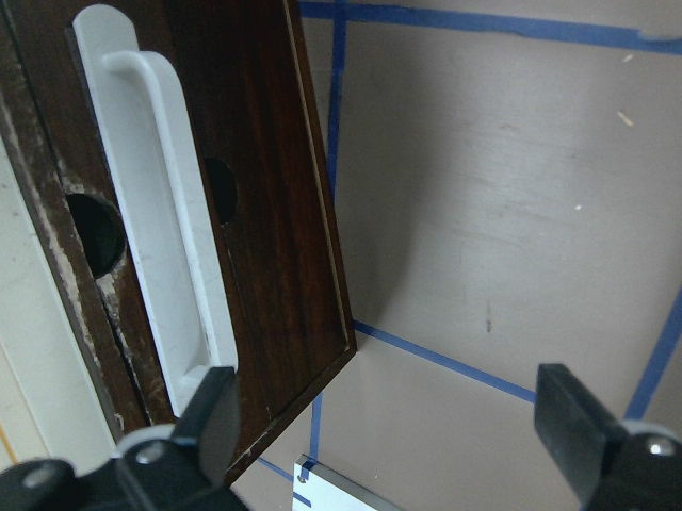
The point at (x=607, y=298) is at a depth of 30 centimeters.
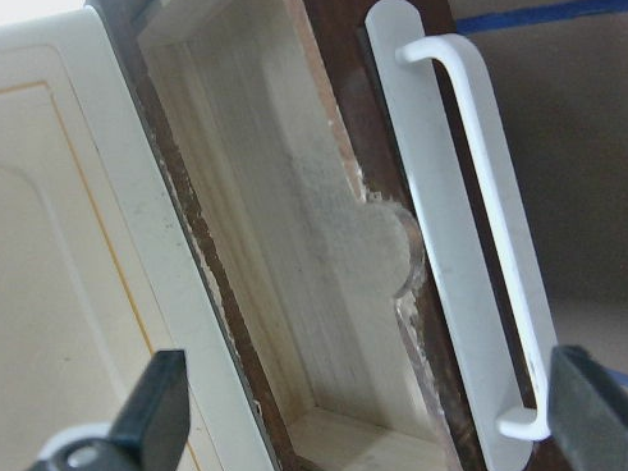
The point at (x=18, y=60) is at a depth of 30 centimeters.
